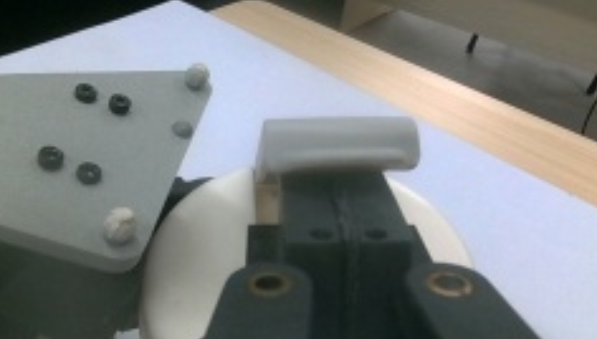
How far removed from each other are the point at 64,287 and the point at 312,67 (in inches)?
13.51

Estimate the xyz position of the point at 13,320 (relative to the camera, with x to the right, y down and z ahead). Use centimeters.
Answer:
(-6.1, 3.2, 11.5)

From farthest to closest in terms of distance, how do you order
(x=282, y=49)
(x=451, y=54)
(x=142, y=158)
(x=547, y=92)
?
(x=451, y=54), (x=547, y=92), (x=282, y=49), (x=142, y=158)

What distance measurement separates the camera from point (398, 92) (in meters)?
0.456

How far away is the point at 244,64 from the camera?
0.440 meters

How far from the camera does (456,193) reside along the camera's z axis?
1.068 feet

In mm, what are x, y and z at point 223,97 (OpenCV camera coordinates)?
(-55, -53, 400)

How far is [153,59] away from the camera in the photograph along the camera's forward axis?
1.446 ft

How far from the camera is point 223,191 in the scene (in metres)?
0.136

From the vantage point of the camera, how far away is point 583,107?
1.704 metres

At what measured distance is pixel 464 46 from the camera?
199.8 centimetres

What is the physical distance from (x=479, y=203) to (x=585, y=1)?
3.852 feet

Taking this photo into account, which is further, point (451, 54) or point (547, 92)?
point (451, 54)

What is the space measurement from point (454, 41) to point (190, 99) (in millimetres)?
2048

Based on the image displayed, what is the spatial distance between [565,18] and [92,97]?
1.428m

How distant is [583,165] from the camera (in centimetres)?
38.8

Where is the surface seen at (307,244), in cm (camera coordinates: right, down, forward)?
(0.1, 1.1, 7.9)

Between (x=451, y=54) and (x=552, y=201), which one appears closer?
(x=552, y=201)

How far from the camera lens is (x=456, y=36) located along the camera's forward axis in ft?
6.744

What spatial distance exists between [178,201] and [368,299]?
0.068 meters

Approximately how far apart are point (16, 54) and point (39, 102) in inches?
15.57

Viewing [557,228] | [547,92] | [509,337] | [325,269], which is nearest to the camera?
[509,337]

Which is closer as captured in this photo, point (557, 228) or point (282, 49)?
point (557, 228)
